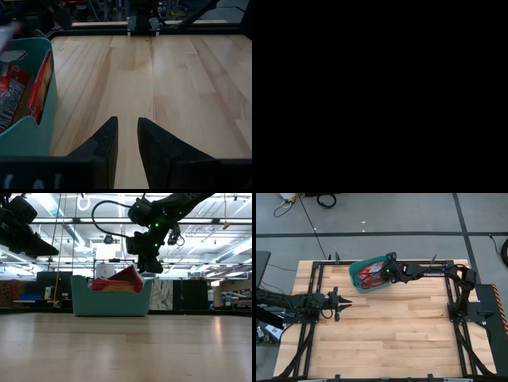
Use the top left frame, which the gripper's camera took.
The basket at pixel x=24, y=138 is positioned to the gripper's left.
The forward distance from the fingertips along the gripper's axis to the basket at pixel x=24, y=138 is 5.8 centimetres.
